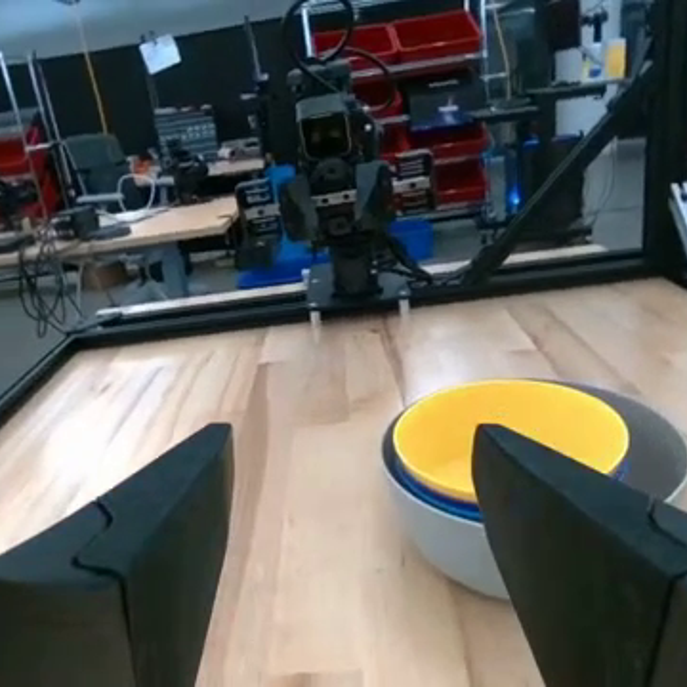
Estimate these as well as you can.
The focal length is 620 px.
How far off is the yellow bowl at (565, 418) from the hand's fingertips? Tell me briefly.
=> It measures 11.1 in.
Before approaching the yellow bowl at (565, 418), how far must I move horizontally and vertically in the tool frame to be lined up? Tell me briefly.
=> Move 5.5 in to the right and 4.0 in down.
